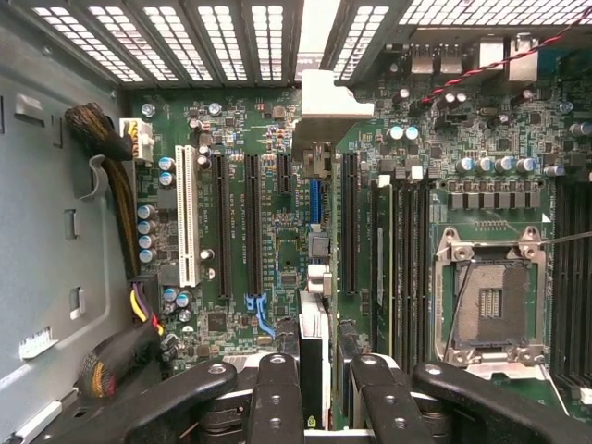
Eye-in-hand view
Input: Answer this for the image: pixel 69,426 closer to the camera than pixel 506,415?
Output: No
Input: Compare the depth of the open CPU socket @ 489,301 and pixel 110,58. Which is farther?
Output: The open CPU socket @ 489,301
Input: i need the depth for pixel 493,405
In centimeters, please.
Output: ~8.4 cm
Input: Which has the larger distance to the camera, pixel 228,311 or pixel 39,83?
Output: Pixel 228,311
Input: Is the gap between the camera and pixel 244,392 smaller than 20 cm?
Output: Yes
Input: need distance pixel 506,415 to pixel 39,83
In centimeters, please.
Output: ~20.0 cm
